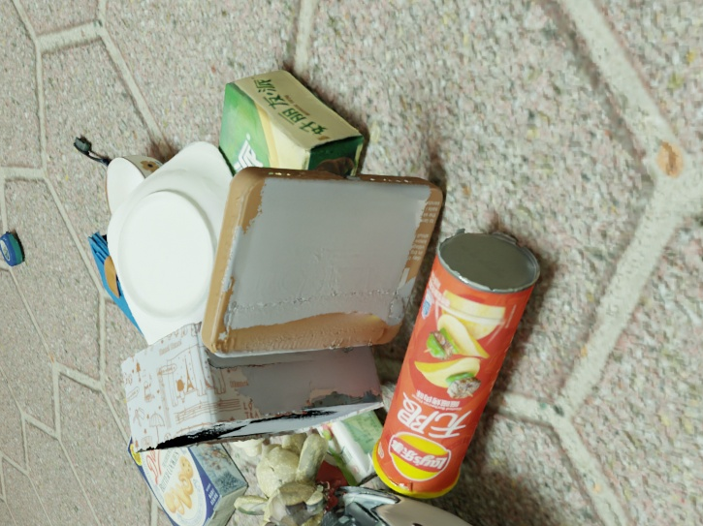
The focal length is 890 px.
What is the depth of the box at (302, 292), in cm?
67.0
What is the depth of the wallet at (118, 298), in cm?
111.0
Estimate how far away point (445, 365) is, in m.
0.622
